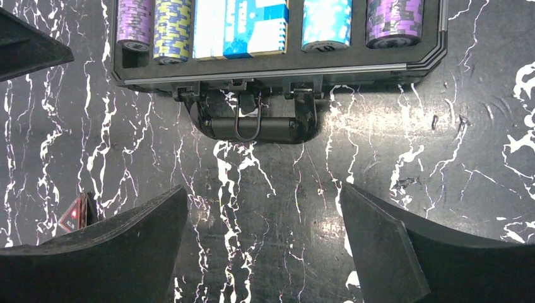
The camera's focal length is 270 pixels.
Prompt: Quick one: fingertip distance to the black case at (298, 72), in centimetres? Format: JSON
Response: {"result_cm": 12.5}

